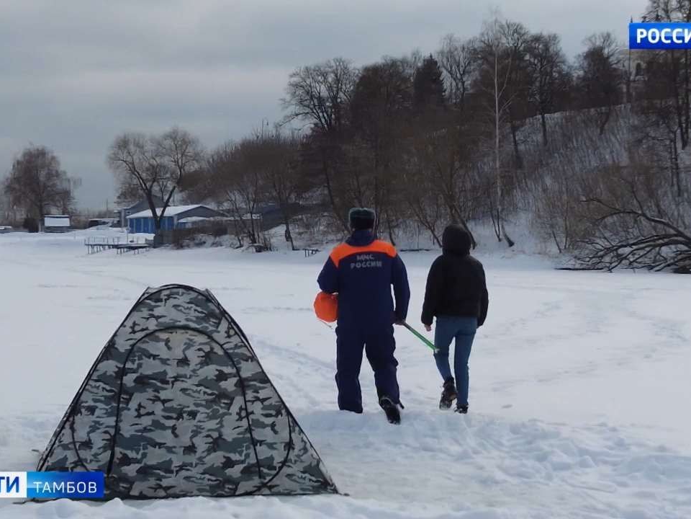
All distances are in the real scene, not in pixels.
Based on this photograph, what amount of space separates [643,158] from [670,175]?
2178 mm

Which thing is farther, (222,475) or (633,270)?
(633,270)

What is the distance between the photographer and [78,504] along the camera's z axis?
15.4 feet

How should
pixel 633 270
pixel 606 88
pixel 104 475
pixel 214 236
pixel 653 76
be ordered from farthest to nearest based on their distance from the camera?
1. pixel 214 236
2. pixel 606 88
3. pixel 653 76
4. pixel 633 270
5. pixel 104 475

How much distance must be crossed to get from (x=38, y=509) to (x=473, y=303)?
403 centimetres

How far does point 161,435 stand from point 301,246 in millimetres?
50975

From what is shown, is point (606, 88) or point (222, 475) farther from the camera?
point (606, 88)

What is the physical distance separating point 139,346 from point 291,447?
50.2 inches

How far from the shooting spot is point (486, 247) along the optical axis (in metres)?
43.7

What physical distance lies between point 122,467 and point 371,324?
8.16ft

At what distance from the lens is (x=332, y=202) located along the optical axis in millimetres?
51467

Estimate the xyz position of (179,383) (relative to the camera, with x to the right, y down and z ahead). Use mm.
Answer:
(-1155, 864, 5306)

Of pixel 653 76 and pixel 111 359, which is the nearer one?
pixel 111 359

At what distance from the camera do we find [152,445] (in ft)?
17.2

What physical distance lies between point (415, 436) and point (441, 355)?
3.09 feet

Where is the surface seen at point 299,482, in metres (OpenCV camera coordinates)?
(-0.32, 1.54, 5.29)

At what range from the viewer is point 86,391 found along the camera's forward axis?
533 cm

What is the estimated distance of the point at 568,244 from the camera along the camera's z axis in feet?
124

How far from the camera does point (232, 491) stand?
5.20 metres

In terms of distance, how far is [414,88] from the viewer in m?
61.3

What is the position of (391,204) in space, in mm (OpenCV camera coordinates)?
(2796, -3372, 46693)

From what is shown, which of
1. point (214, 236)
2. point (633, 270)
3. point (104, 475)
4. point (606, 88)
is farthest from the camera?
point (214, 236)

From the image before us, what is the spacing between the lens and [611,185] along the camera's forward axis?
36024 millimetres
